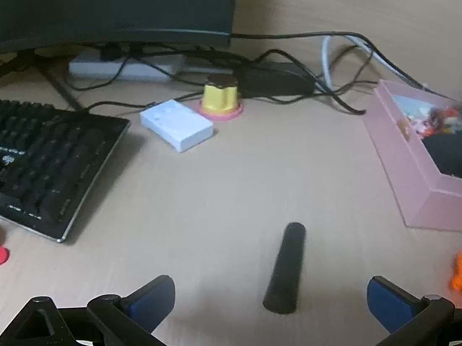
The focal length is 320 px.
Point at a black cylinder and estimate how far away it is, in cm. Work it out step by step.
Position in the image: (286, 269)
Edge pixels: (273, 266), (302, 270)
Size in the image = √((302 - 273)² + (270 - 266)²) = 29 px
True size ≈ 2.1 cm
Distance = focal length · true size / size in the image = 320 · 2.1 / 29 = 23.2 cm
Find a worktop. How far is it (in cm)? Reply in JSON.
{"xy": [202, 186], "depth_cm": 28.6}
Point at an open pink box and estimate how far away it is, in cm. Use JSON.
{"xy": [453, 203], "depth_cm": 26.4}
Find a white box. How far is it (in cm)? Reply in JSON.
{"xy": [177, 124], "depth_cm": 31.9}
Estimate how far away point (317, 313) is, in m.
0.216
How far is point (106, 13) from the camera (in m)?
0.282
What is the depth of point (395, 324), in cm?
10.7
